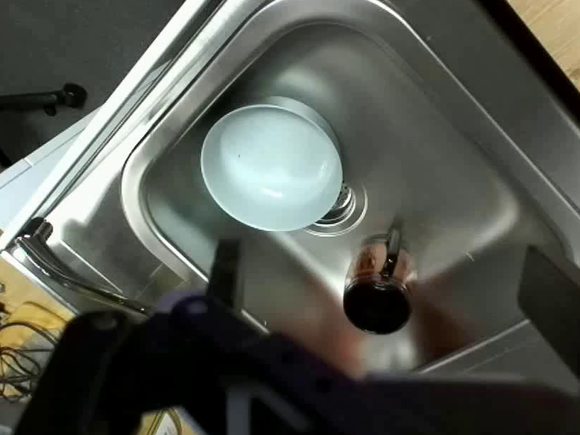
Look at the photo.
- closest to lens, the point at (308, 133) or the point at (195, 13): the point at (195, 13)
- farther from camera (the point at (332, 156) vs the point at (522, 286)): the point at (332, 156)
- the pale bowl at pixel (271, 168) depth value: 71.0 cm
- nearer of the point at (354, 13) and the point at (330, 34): the point at (354, 13)
- nearest pick (the point at (417, 294), the mug at pixel (380, 289)): the mug at pixel (380, 289)
